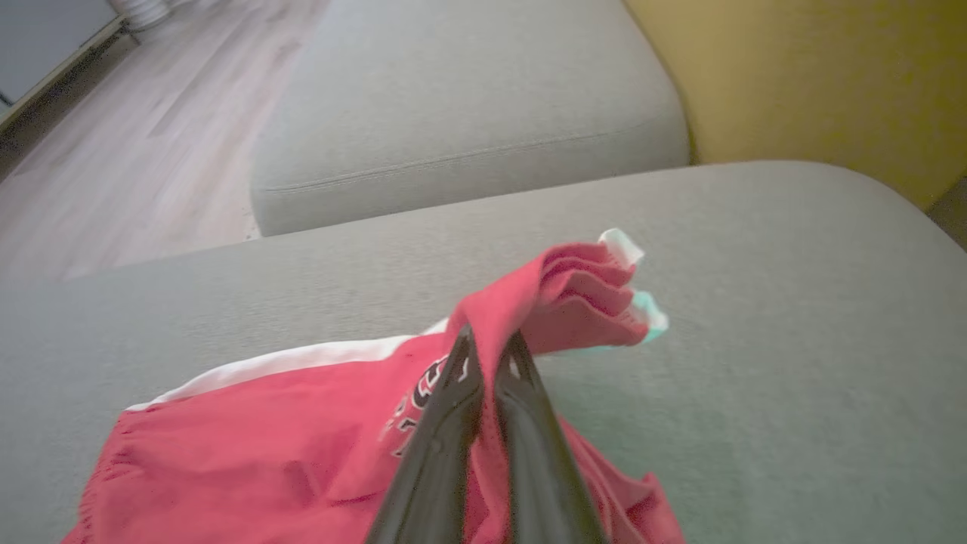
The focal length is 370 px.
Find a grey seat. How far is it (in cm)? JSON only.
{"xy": [458, 100], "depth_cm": 43.2}
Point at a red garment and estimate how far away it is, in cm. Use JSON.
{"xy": [253, 459], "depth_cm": 16.6}
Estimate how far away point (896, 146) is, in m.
0.338
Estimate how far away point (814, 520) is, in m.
0.157
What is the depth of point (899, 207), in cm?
25.6
